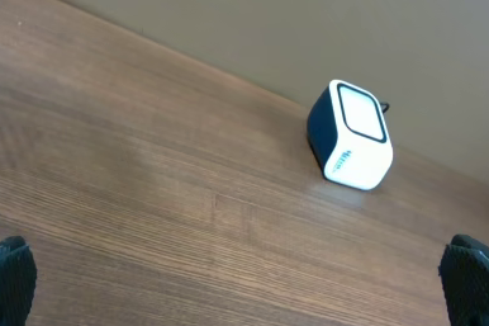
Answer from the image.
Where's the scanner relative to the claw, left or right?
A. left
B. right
B. right
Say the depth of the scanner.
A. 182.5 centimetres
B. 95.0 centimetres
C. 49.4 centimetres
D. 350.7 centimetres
C. 49.4 centimetres
